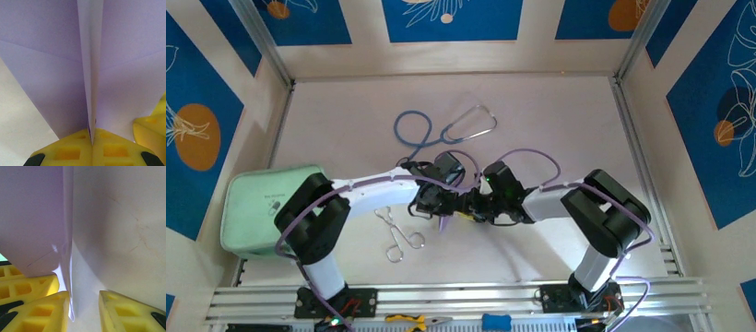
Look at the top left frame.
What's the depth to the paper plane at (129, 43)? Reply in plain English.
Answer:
It's about 98 mm away.
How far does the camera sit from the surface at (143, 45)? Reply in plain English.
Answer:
99 mm.
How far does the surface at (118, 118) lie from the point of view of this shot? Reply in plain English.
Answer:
Roughly 107 mm.
